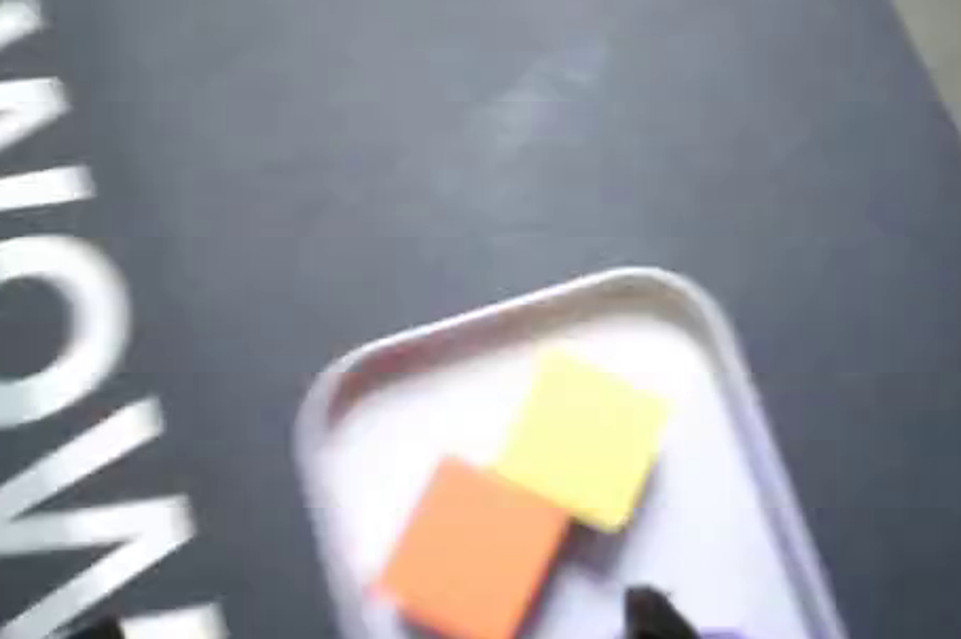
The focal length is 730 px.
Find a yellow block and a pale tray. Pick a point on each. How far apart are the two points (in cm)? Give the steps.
Yellow block: pixel (585, 439), depth ≈ 13.3 cm
Pale tray: pixel (337, 403), depth ≈ 14.6 cm
Gap across the image ≈ 4.8 cm
Depth gap = 14.6 − 13.3 = 1.3 cm
Total distance = √(gap across the image² + depth gap²) = √(4.8² + 1.3²) = 5.0 cm
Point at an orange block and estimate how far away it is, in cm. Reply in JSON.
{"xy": [475, 551], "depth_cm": 12.9}
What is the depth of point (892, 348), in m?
0.15
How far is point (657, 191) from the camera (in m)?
0.16
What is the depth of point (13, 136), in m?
0.15
